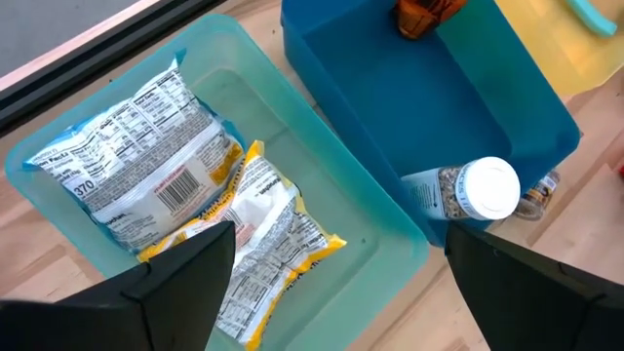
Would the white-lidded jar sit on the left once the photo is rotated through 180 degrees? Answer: yes
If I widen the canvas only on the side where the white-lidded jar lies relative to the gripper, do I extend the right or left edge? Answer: right
